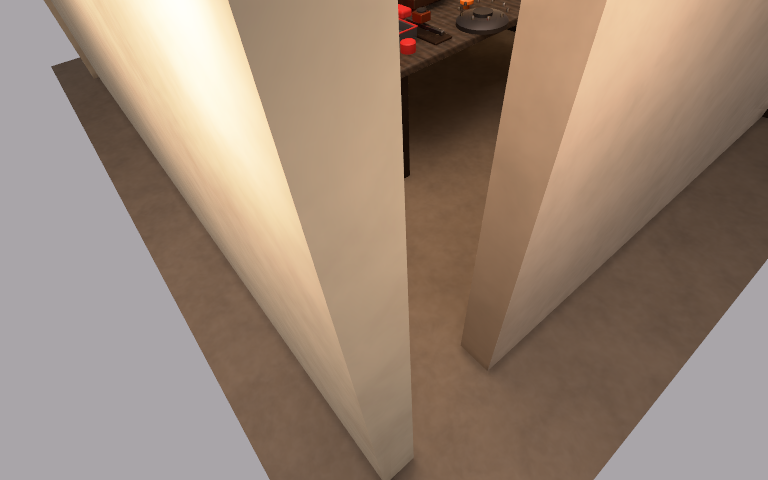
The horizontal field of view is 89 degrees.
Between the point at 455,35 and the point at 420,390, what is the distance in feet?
6.596

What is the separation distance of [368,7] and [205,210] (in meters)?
1.466

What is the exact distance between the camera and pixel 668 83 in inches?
44.59

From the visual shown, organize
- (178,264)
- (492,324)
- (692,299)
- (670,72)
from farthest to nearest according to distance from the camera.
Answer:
(178,264) > (692,299) > (492,324) > (670,72)

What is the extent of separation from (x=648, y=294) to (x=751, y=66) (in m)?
1.108

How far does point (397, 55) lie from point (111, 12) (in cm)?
71.6

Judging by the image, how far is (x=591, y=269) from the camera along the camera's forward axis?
6.741 feet

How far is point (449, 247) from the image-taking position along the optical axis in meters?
2.333

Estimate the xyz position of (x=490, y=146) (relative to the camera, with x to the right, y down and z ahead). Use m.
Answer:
(0.791, -0.695, 2.944)

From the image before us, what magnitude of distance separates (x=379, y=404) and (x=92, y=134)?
374.3 centimetres

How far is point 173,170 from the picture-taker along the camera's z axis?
1985 millimetres

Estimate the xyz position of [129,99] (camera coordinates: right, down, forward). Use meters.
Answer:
(-1.174, -0.648, 1.827)

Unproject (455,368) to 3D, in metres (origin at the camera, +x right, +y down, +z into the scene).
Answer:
(0.334, 0.600, 1.851)

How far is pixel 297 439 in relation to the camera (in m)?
1.692

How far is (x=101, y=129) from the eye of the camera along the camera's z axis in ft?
11.356

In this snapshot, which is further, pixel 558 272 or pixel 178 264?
pixel 178 264

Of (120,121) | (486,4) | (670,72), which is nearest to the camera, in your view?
(670,72)

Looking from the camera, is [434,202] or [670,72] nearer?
[670,72]

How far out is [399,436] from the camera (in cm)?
126.8

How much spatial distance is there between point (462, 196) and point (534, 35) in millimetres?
1820

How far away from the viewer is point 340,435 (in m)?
1.692

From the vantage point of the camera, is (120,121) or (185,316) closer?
(185,316)

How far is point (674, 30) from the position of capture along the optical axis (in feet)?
3.075
